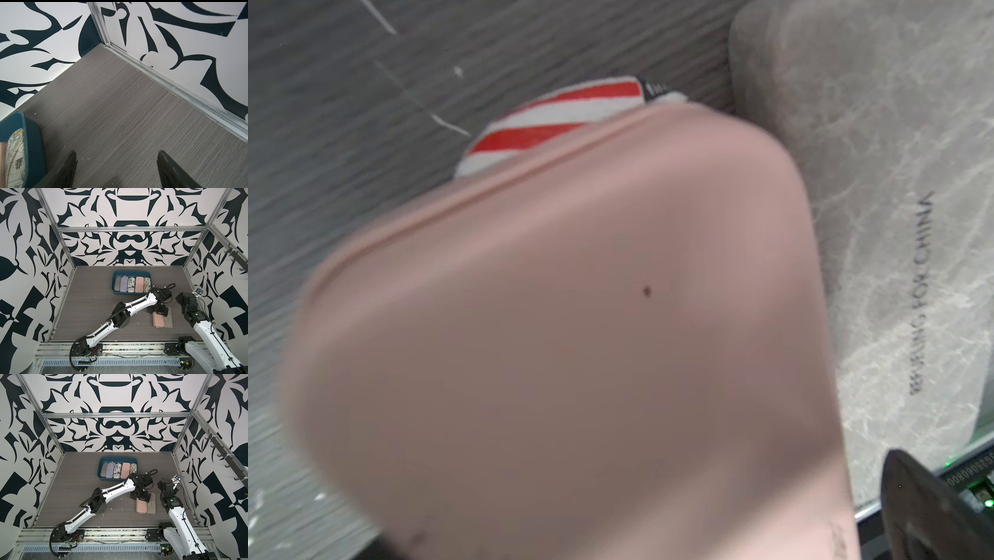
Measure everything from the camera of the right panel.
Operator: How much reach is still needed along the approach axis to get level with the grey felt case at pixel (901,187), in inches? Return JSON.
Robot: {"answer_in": 0.9}
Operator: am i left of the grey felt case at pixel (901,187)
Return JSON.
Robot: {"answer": true}
